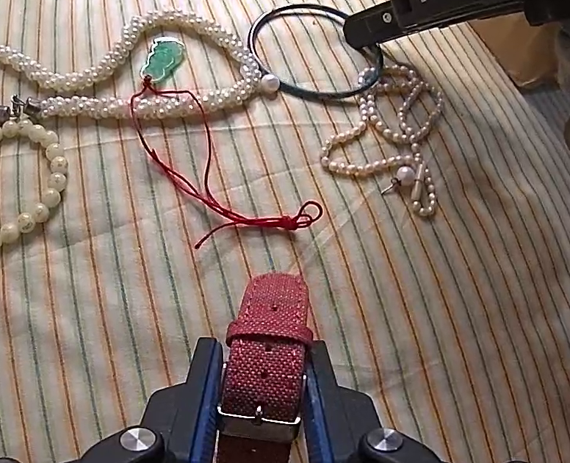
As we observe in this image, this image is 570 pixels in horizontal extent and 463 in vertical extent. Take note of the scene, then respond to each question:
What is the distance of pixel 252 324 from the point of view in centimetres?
11.5

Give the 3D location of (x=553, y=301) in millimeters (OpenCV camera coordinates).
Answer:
(133, 34, 194)

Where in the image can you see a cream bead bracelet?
(2, 186)

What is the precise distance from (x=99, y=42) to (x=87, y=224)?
3.96 inches

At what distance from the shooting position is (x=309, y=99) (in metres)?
0.206

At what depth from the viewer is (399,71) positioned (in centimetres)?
22.7

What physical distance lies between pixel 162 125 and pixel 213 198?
0.136ft

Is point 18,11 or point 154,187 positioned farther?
point 18,11

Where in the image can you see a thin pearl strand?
[391,142]

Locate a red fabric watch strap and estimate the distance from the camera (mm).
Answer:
(264, 355), 107 mm

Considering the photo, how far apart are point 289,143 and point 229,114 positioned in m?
0.029

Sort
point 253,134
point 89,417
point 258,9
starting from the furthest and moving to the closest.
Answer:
1. point 258,9
2. point 253,134
3. point 89,417

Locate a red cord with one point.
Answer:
(233, 213)

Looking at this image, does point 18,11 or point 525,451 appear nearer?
point 525,451

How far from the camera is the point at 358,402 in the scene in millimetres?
92

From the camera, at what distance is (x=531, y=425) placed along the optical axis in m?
0.165

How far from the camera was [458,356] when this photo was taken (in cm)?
17.1

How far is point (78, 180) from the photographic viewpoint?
168 mm

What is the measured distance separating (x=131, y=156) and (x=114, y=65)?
1.90 inches

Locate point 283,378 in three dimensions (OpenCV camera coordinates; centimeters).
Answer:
(0.0, 3.4, 10.2)

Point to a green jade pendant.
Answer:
(164,57)

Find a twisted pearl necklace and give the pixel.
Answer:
(94,83)

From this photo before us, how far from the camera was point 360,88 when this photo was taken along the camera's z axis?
21.3cm
